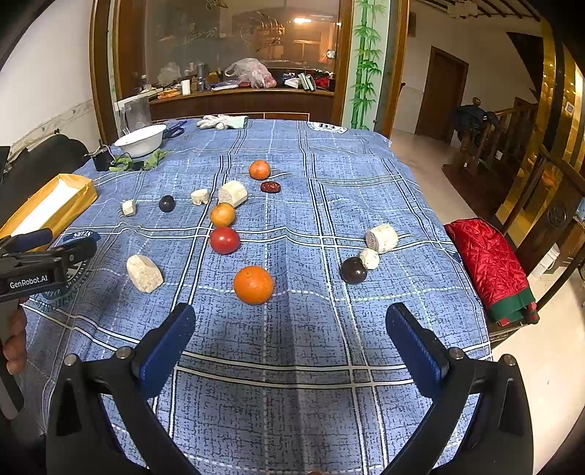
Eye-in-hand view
Moving the orange near (252,282) toward the white bowl near (141,142): is that a move to the left or to the right in this view?
Left
Camera-relative depth: does the white bowl near (141,142) move closer or farther to get to the tomato near (224,239)?
Closer
With fingers that open to 0.013 metres, is the tomato near (224,239) narrow enough for the gripper to close around it? Answer yes or no.
No
Is the orange near (252,282) a place that the white bowl near (141,142) reaches by moving closer to the camera or farther from the camera?
Closer
Does the orange near (252,282) come in narrower than 0.05 metres? Answer yes or no.
Yes
Which direction in the image, down or up, should the tomato near (224,239) be moved toward the white bowl near (141,142)?
Up
